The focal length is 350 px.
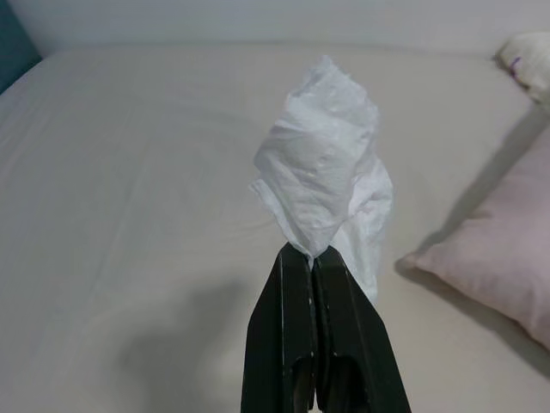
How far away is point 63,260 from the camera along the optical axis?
0.440 meters

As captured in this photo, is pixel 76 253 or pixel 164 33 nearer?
pixel 76 253

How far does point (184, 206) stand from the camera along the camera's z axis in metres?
0.480

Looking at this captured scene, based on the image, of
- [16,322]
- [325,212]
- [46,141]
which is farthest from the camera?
[46,141]

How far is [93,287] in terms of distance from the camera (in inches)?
16.15

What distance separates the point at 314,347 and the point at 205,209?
418 mm

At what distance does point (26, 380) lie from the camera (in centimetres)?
35.2

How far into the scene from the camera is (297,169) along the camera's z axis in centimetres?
9.8

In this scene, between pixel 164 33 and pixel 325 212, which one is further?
pixel 164 33

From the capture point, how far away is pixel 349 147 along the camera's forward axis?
4.04 inches

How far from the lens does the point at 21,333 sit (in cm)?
38.3

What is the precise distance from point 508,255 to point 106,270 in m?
0.428

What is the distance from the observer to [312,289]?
80mm

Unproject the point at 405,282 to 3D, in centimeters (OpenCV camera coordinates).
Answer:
(14.2, 8.5, 38.5)

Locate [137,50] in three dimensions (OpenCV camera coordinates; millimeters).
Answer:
(-329, -367, 825)

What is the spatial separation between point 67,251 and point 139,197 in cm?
11.4

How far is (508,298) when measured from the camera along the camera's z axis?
1.008ft

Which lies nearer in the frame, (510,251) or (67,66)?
(510,251)

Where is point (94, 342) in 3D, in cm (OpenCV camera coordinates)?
(-19.1, 14.5, 36.8)

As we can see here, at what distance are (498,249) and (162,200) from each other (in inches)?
15.88

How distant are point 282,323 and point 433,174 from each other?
1.592 ft

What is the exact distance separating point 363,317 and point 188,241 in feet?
1.273

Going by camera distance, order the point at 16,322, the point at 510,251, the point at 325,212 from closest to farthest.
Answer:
the point at 325,212 → the point at 510,251 → the point at 16,322
